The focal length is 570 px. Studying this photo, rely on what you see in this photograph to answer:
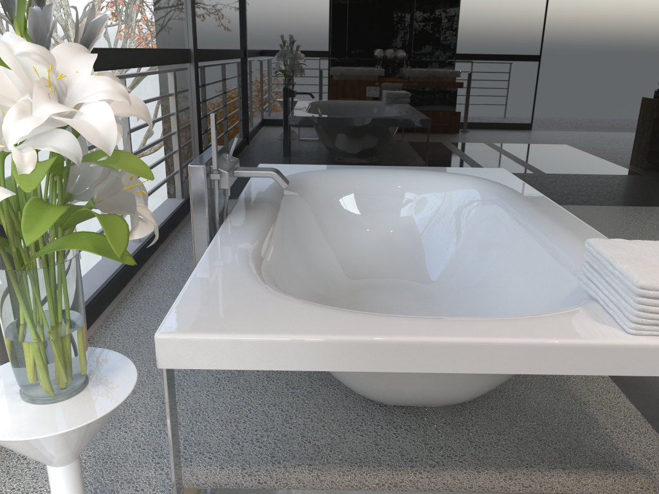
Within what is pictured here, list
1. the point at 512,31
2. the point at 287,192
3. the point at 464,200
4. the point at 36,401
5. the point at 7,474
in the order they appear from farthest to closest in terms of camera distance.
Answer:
the point at 512,31, the point at 464,200, the point at 287,192, the point at 7,474, the point at 36,401

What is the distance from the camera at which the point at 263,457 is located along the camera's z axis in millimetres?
1604

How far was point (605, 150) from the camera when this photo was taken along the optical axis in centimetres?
423

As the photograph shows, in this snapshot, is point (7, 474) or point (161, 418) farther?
point (161, 418)

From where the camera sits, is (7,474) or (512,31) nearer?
(7,474)

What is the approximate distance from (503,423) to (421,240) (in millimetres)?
1246

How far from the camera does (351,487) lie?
1500 millimetres

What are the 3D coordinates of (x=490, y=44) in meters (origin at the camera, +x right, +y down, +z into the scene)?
(1.12, -1.38, 3.99)

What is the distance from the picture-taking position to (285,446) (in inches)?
65.0

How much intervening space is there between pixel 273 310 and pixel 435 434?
72 centimetres

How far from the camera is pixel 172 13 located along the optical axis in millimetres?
6129

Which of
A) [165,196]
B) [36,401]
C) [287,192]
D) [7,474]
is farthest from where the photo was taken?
[165,196]

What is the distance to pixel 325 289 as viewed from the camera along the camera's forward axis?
8.20 feet

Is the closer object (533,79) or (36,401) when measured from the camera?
(36,401)

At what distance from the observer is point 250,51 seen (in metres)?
4.00

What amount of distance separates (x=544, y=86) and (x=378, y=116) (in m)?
1.20

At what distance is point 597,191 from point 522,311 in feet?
9.12

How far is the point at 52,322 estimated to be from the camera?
0.97m

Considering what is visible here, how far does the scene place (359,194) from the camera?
9.57 ft

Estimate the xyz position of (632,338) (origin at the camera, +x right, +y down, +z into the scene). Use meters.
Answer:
(0.66, 0.21, 1.25)

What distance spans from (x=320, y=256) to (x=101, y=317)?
100 centimetres

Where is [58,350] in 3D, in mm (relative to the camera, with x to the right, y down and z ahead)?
(-472, 191, 995)

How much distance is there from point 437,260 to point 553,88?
2063mm
